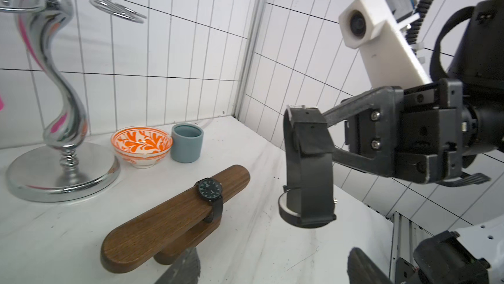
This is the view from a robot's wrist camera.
so is the blue-grey cup left of the tool tip or what
Yes.
so is the black watch left of the tool tip or what
Yes.
From the tips of the fingers, how far forward along the approach axis is the black watch (centimetres)? No need to be exact. Just the number.
20
How far into the scene is the blue-grey cup, counting from the camera (centimetres)? No need to be exact. Just the number.
48
